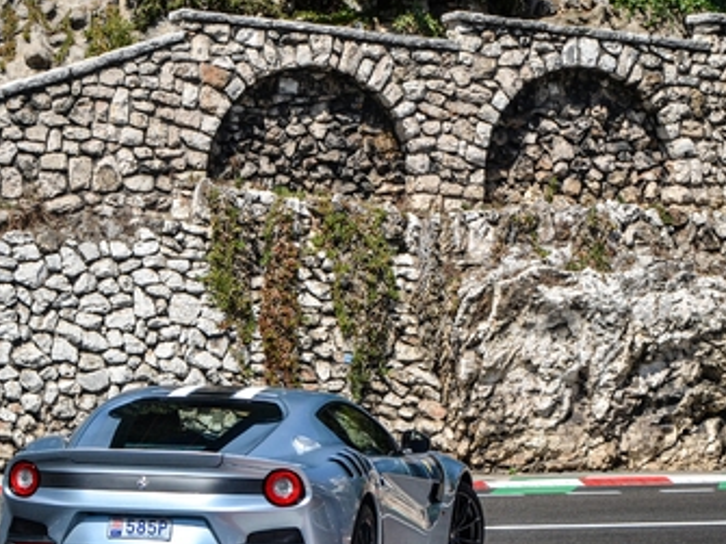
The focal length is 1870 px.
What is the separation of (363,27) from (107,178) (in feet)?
16.9

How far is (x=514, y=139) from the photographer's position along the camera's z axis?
25.3 meters

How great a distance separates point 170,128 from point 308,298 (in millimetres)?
2742

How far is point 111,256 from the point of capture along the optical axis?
2254 centimetres

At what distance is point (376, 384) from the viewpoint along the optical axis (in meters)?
23.4

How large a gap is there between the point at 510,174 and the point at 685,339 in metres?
3.59

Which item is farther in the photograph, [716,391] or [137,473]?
[716,391]

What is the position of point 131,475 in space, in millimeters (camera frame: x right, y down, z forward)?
(-1220, 1072, 9827)

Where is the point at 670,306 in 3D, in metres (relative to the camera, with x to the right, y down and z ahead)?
(3.84, 0.43, 23.25)

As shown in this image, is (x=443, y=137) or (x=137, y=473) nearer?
(x=137, y=473)

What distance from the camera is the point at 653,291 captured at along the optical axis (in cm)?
2336

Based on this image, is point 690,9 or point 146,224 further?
point 690,9

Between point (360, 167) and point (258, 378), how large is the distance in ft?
11.6

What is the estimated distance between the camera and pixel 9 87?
73.1 ft

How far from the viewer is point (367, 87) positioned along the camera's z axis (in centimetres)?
2439

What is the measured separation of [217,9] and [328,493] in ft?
55.7

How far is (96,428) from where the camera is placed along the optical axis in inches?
423

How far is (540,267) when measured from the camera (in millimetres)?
23132

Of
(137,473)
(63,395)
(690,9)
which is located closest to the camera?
(137,473)

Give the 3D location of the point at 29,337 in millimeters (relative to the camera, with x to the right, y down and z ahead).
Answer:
(-3931, 766, 22002)

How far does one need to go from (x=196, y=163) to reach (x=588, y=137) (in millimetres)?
5652

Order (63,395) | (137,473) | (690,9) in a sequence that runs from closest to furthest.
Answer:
(137,473) < (63,395) < (690,9)

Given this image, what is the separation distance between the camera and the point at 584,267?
77.3ft
